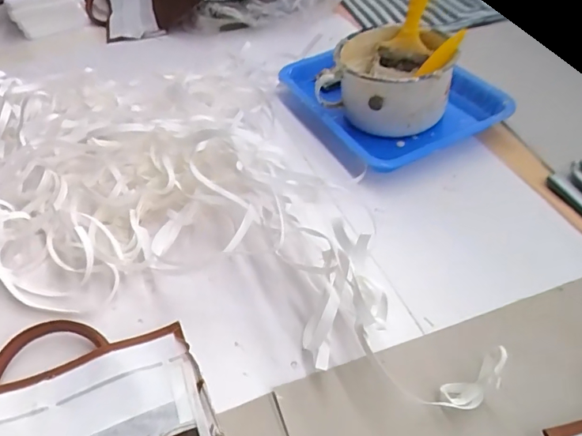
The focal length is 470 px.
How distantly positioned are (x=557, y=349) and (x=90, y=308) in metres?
0.417

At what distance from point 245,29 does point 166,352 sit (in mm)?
625

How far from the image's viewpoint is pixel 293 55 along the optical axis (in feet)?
2.374

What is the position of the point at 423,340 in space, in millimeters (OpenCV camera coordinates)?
(112, 104, 401)

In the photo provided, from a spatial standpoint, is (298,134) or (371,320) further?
(298,134)

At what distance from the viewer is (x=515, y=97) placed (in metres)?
0.560

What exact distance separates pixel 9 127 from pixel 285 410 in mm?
521

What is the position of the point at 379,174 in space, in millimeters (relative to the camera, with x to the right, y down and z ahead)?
(101, -49, 537)

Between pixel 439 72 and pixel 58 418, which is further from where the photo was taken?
pixel 439 72

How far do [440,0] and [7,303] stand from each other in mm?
605

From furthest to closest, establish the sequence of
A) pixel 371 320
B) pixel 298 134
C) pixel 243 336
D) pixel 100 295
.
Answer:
pixel 298 134 → pixel 100 295 → pixel 243 336 → pixel 371 320

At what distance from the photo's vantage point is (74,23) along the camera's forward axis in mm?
954

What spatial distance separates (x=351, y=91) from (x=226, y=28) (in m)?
0.395

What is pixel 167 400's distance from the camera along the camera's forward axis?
38.2cm

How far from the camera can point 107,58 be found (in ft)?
3.104

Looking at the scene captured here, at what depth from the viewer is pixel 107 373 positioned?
39.9cm

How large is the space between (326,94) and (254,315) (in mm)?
368

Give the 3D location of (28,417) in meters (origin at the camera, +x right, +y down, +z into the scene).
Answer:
(-0.211, 0.160, 0.379)

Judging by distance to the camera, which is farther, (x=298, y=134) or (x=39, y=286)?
(x=298, y=134)

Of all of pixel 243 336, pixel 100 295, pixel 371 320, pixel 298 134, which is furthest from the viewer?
pixel 298 134

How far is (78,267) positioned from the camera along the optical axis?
50.0 cm

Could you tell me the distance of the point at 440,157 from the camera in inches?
21.12

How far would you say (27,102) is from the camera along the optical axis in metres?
0.626
